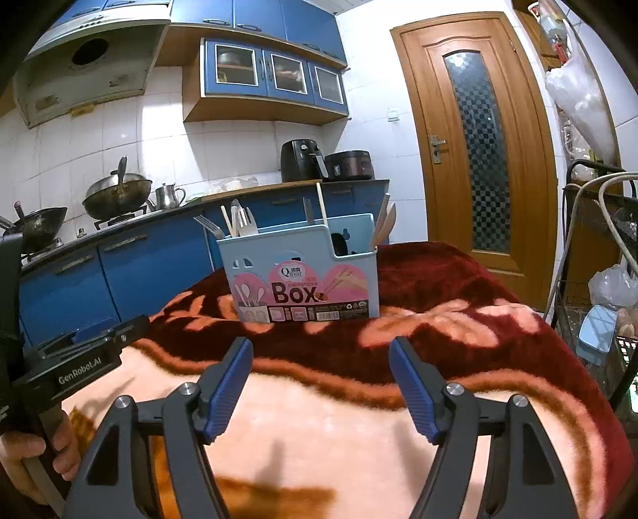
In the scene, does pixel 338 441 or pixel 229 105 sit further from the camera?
pixel 229 105

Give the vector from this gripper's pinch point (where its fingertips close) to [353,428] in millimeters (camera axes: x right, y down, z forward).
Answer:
(21, 61, 6)

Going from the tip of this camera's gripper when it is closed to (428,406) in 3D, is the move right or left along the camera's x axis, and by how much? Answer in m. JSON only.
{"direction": "right", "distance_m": 0.035}

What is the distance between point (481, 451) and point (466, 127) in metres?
1.55

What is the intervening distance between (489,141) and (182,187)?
1.72m

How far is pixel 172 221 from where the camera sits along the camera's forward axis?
0.67 metres

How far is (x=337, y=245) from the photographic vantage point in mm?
297

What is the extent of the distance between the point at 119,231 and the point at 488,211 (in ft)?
5.62

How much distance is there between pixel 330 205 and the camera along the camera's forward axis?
1189 millimetres

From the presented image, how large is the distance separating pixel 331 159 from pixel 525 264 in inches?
54.21

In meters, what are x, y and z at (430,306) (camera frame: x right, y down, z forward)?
(0.145, 0.039, 0.298)

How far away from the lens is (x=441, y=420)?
0.207 feet

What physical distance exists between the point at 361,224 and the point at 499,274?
1.38 m

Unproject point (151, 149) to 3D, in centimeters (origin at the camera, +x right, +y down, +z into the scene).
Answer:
(-86.4, -65.1, 90.6)

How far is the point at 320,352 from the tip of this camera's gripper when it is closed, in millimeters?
98

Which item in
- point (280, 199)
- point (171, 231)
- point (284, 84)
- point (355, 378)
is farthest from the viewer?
point (284, 84)

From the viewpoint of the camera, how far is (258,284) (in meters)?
0.28

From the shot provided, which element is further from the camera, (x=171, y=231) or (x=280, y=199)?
(x=280, y=199)

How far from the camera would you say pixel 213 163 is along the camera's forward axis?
118.0 centimetres

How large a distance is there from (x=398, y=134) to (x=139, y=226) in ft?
4.97

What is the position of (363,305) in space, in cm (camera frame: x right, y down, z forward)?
(4.9, 3.2, 27.4)

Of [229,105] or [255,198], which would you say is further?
[229,105]

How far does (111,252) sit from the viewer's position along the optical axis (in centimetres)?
52.8

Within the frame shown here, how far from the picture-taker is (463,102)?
0.97 meters

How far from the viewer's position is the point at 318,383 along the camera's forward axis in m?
0.18

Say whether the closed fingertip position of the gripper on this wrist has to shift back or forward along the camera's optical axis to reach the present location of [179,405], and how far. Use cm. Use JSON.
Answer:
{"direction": "back", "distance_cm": 6.6}

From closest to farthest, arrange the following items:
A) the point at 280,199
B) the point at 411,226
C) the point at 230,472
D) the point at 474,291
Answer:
1. the point at 230,472
2. the point at 474,291
3. the point at 280,199
4. the point at 411,226
